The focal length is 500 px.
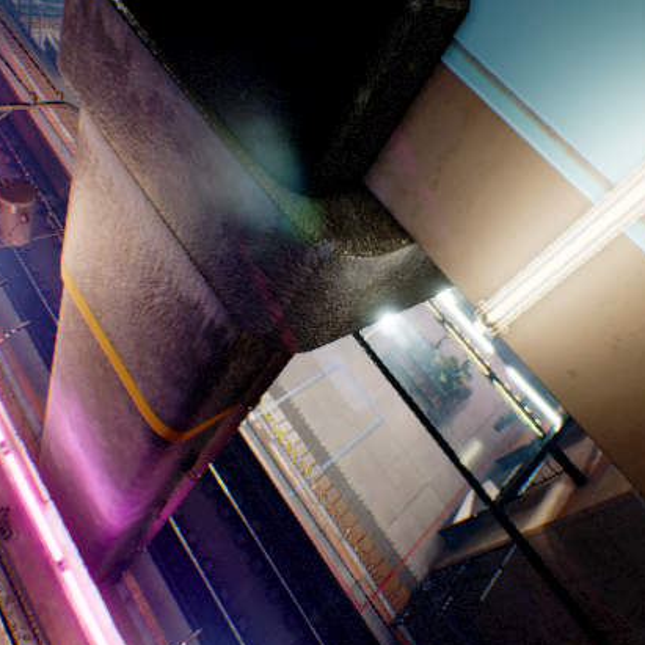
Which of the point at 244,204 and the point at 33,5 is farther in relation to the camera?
the point at 33,5

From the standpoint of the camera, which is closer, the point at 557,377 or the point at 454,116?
the point at 454,116

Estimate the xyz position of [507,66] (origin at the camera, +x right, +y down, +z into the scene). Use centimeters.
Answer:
(111, -154, 282)

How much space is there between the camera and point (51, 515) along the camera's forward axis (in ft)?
32.6

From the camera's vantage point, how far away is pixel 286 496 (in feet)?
61.4

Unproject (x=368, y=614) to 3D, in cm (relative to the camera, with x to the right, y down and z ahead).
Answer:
(154, 948, 1782)

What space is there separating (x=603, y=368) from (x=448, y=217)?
4.61 ft

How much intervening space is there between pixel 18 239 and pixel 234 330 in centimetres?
1089

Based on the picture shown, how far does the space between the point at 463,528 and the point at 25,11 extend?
33481 mm

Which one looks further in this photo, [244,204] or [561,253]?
[244,204]

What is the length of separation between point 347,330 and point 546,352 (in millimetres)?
2125

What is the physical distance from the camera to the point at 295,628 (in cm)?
1786

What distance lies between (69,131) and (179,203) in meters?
23.4

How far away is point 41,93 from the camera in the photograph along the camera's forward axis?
23998 millimetres

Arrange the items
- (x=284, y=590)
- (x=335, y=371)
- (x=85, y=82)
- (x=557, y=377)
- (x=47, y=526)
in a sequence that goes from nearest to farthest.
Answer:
(x=557, y=377)
(x=85, y=82)
(x=47, y=526)
(x=284, y=590)
(x=335, y=371)

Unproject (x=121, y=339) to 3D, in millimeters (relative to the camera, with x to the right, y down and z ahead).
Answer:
(-2563, 180, 6604)

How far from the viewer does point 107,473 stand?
364 inches

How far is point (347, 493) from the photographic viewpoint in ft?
64.8

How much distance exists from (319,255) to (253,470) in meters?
17.0

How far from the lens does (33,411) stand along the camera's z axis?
1667 centimetres

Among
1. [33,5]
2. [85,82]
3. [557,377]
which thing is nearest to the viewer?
[557,377]

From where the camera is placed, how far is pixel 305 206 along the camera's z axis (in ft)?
11.8

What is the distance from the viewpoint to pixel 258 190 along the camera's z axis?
3.58 meters
